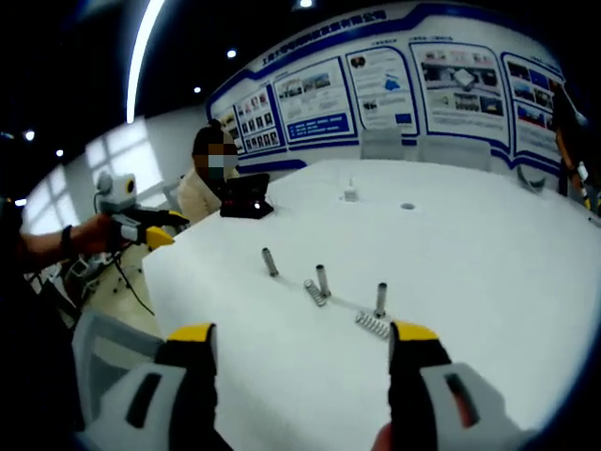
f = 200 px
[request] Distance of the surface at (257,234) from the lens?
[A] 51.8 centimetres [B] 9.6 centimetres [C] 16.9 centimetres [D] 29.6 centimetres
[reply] [A]
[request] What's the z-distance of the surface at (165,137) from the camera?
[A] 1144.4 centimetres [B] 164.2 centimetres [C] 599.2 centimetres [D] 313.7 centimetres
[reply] [D]
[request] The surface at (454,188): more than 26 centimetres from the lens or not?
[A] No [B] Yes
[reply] [B]
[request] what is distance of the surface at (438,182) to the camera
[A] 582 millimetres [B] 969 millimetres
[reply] [A]
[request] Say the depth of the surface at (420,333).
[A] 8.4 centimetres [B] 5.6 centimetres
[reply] [A]
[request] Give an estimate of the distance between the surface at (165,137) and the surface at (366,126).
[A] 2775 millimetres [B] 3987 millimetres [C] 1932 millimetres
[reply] [B]
